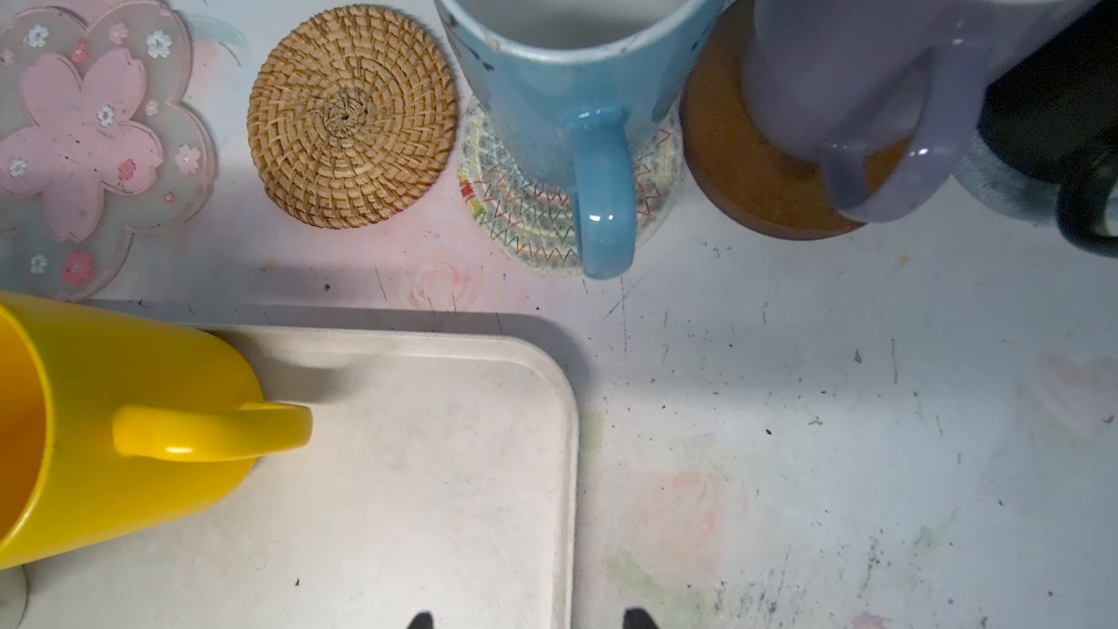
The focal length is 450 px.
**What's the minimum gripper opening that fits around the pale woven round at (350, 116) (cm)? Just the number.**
10.8

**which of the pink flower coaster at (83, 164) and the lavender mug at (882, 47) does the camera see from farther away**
pink flower coaster

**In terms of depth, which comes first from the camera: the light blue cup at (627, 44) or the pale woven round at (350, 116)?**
light blue cup

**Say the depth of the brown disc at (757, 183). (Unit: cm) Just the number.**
19.9

